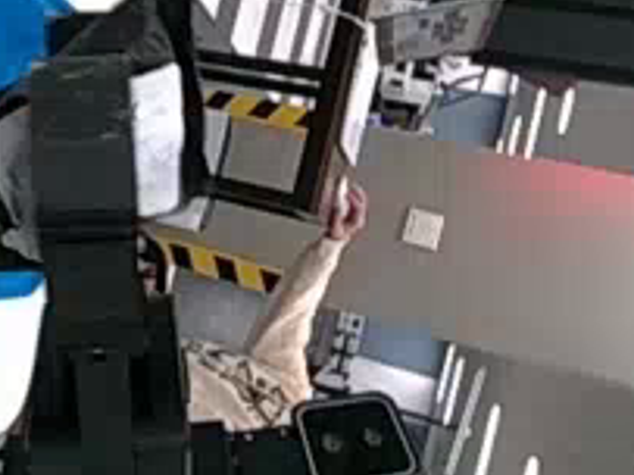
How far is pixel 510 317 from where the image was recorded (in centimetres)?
230.6

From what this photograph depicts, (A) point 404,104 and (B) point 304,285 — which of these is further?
(A) point 404,104

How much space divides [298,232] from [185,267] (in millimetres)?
459

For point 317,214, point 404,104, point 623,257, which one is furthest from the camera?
point 404,104

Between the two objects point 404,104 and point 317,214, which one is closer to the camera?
point 317,214

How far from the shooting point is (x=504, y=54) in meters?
1.794

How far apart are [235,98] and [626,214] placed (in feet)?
4.515

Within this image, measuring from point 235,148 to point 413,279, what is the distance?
2.631 feet

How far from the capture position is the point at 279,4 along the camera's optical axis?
420.2 cm

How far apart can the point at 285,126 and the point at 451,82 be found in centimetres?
665.1

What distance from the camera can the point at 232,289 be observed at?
2.708 m

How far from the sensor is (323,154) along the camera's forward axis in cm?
126.2

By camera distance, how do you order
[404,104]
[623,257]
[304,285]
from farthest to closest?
[404,104] → [623,257] → [304,285]

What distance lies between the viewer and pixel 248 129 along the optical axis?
253.5 cm

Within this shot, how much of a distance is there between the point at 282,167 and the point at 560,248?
0.961 meters

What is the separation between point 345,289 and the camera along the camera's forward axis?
2410 millimetres

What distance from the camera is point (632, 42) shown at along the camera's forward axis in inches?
68.34

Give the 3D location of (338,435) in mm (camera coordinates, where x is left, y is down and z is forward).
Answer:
(-8, 85, 305)

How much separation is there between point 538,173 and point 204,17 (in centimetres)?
162.0

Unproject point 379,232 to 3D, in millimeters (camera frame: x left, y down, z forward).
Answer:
(-203, -20, 2410)

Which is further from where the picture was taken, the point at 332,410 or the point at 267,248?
the point at 267,248

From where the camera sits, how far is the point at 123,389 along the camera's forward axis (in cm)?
20.2

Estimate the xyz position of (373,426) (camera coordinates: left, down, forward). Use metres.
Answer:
(-0.023, 0.082, 0.310)
